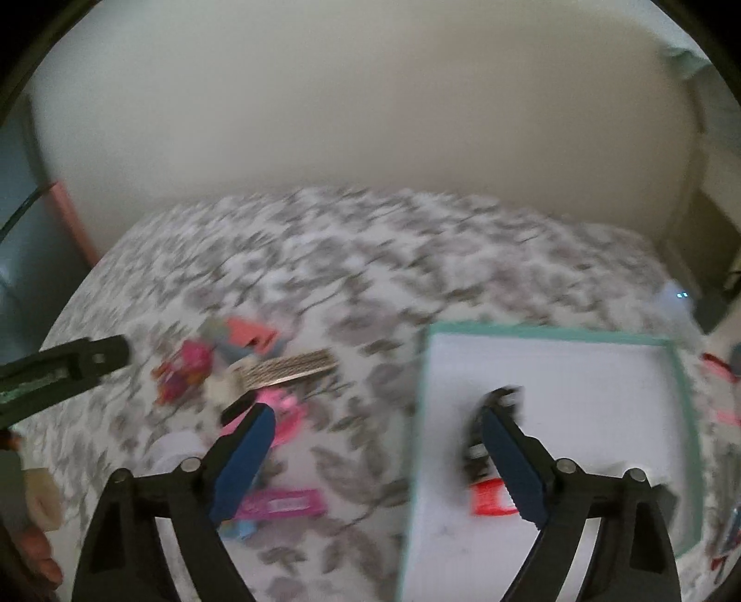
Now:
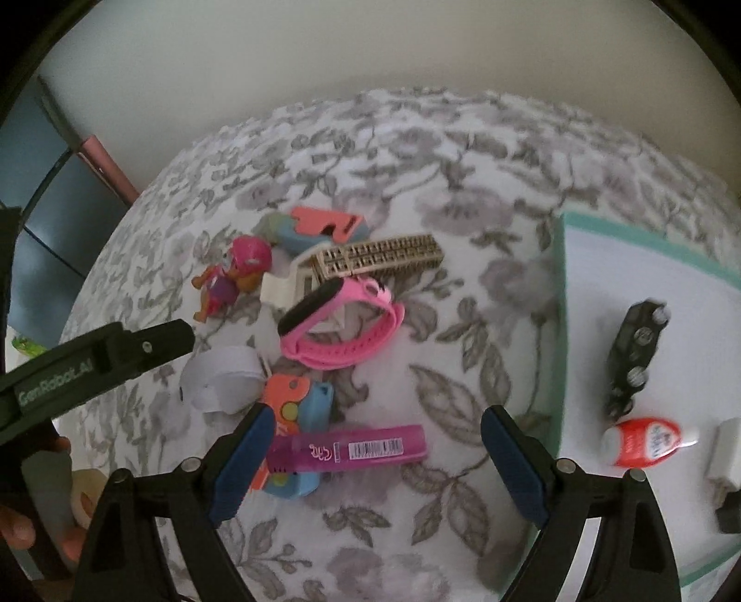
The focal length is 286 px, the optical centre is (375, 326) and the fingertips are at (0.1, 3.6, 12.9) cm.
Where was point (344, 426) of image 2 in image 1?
[268, 489]
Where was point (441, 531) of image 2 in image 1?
[343, 564]
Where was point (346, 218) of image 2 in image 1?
[267, 333]
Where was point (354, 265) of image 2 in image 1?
[272, 376]
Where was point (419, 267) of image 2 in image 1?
[320, 374]
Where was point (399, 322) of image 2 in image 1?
[305, 416]
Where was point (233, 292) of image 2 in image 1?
[184, 386]
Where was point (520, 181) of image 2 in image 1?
[408, 291]
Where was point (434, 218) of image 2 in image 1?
[335, 330]
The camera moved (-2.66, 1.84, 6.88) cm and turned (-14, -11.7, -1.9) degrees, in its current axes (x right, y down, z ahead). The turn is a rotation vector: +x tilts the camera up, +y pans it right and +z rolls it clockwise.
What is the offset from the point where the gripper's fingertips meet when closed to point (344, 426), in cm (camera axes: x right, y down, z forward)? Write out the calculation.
Match in image 1: (268, 489)
Lens distortion: too large to triangulate
Depth by eye ≈ 15.4 cm
Right of the camera ≈ -1.8 cm
Down from the camera ≈ 5.6 cm
Offset = (right, down, depth) - fingertips = (-1.8, 5.6, 15.4) - (0.1, 3.6, 12.9) = (-1.9, 2.0, 2.5) cm
Between the fingers? no
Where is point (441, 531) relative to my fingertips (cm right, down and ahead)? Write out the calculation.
Match in image 1: (343, 564)
Lens distortion: too large to triangulate
Depth by eye ≈ 11.7 cm
Right of the camera ≈ 3.4 cm
Down from the camera ≈ 10.6 cm
Offset = (right, down, depth) - fingertips = (3.4, 10.6, 11.7) - (0.1, 3.6, 12.9) = (3.3, 7.0, -1.2) cm
Between the fingers? no
